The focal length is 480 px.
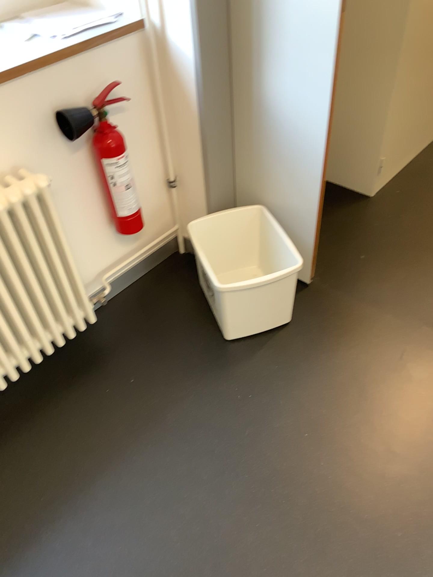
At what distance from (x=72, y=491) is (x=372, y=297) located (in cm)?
130

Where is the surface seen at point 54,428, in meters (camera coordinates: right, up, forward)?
(-0.54, -0.49, 1.59)

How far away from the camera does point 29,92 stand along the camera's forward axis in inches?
54.6

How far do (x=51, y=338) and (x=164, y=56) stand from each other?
41.0 inches

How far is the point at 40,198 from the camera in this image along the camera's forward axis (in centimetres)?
138

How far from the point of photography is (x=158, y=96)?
5.68 ft

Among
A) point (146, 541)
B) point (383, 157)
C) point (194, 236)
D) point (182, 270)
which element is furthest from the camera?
point (383, 157)

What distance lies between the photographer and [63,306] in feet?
5.28

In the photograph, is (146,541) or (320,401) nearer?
(146,541)

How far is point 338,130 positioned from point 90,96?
123 cm

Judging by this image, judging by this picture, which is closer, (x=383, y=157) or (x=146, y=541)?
(x=146, y=541)

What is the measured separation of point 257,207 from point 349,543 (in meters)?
1.20

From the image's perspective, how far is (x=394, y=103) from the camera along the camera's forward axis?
2168 millimetres

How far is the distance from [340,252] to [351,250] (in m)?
0.05

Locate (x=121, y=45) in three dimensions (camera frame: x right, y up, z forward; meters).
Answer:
(-0.30, 0.77, 1.55)

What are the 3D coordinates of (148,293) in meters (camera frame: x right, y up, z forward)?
(-0.28, -0.05, 2.03)

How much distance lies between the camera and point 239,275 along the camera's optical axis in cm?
196

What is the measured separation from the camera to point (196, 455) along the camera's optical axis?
149cm

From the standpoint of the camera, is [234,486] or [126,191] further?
[126,191]

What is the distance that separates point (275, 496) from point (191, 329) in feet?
2.29

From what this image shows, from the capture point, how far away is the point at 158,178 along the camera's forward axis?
1.95 meters

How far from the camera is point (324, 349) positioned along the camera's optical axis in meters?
1.76

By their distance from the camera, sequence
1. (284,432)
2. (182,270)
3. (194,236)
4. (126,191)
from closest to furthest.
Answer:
(284,432) < (126,191) < (194,236) < (182,270)
